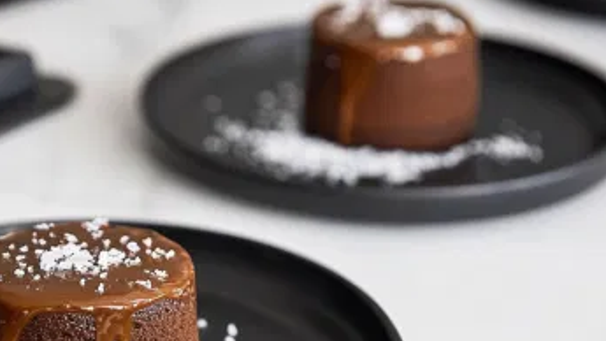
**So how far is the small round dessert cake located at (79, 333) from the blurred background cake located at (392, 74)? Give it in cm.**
26.3 cm

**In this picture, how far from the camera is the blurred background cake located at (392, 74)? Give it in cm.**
89.0 cm

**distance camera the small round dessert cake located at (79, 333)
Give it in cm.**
67.6 cm

